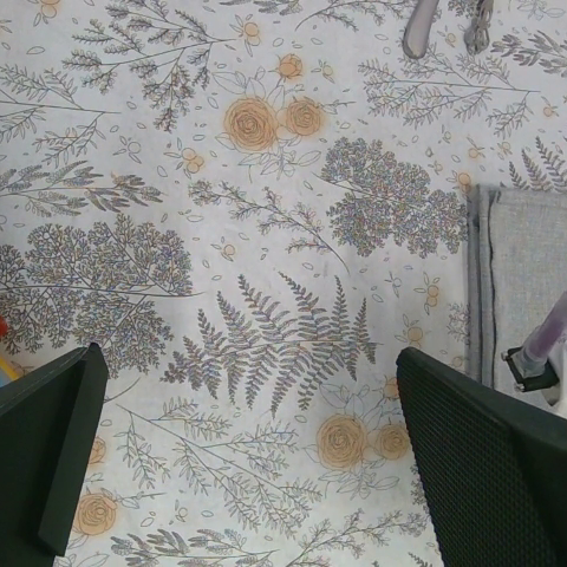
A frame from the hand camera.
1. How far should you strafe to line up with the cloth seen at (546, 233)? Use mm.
Compared with the fingertips, the cloth seen at (546, 233) sits off to the side by 246 mm to the right.
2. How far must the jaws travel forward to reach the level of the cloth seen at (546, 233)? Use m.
Counting only the direction the gripper points, the cloth seen at (546, 233) is ahead of the jaw tips by 0.227 m.
